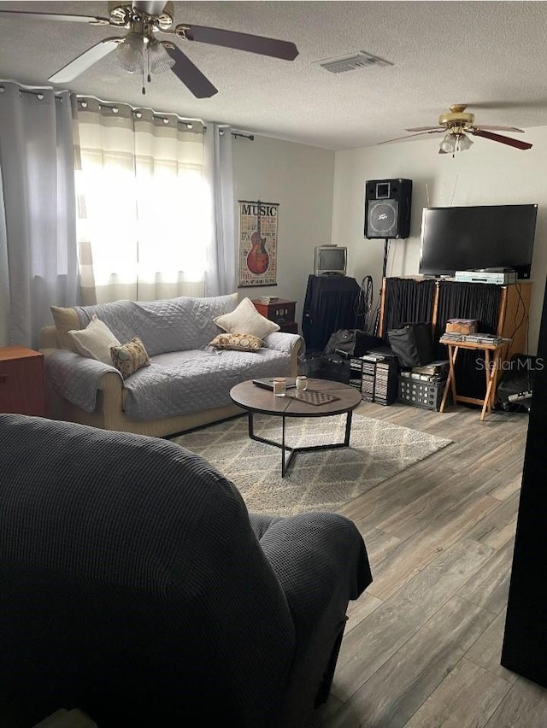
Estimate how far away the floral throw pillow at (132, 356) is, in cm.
369.7
